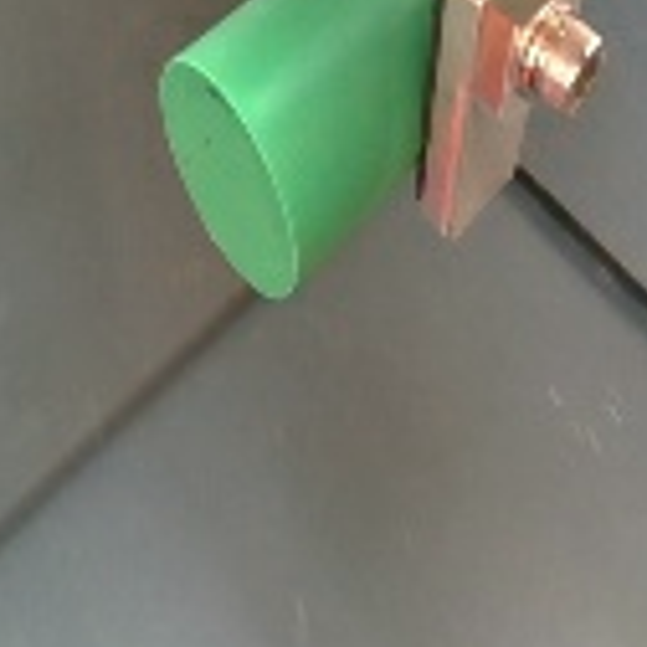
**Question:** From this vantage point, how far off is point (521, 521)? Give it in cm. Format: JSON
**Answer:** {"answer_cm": 30.6}

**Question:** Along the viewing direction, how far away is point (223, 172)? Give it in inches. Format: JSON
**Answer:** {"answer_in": 5.2}

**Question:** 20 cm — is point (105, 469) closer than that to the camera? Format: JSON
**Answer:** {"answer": false}

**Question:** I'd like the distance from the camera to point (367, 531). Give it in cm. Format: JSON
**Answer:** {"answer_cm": 30.3}

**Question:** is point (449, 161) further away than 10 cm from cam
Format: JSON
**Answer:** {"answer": true}

